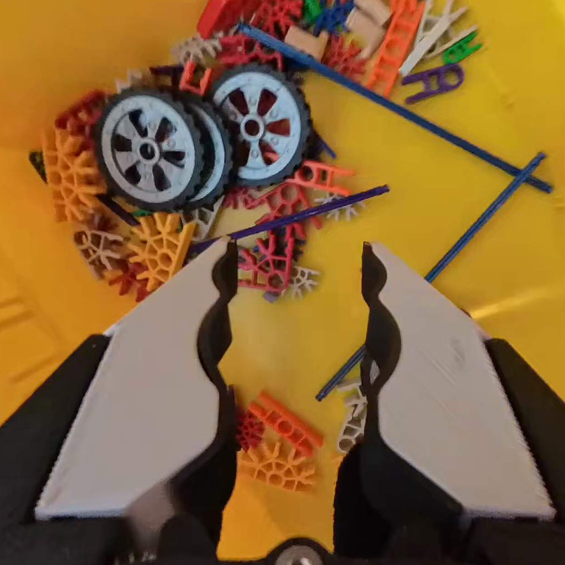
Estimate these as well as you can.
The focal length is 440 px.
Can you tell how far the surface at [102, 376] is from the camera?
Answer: 8.6 cm
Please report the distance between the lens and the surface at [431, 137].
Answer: 17.7 cm
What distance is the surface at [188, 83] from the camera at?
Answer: 17.5 cm
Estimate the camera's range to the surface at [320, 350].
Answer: 19.7 cm
